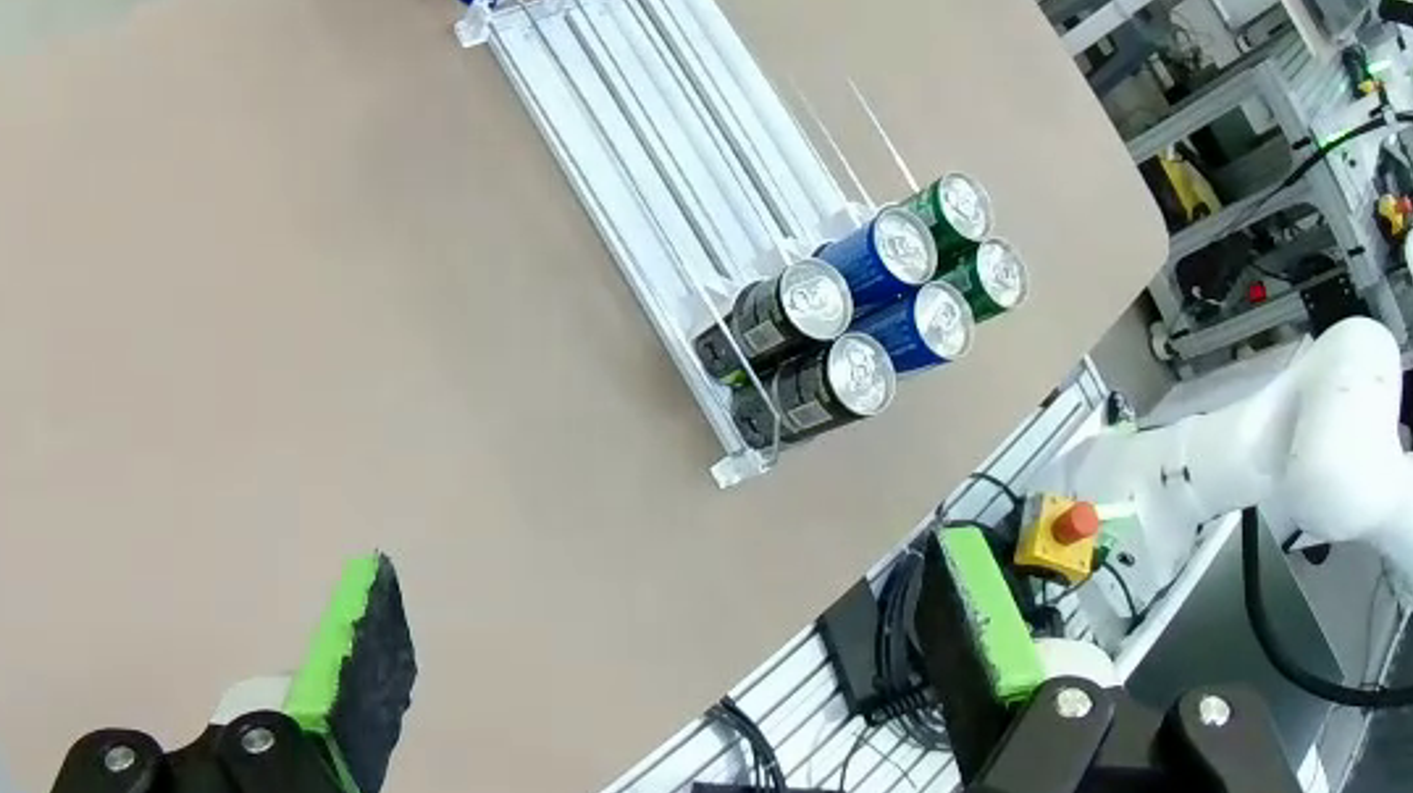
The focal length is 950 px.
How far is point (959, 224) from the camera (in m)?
0.610
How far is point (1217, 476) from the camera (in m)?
0.794
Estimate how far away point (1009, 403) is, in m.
0.778
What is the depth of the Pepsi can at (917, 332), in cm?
59.4
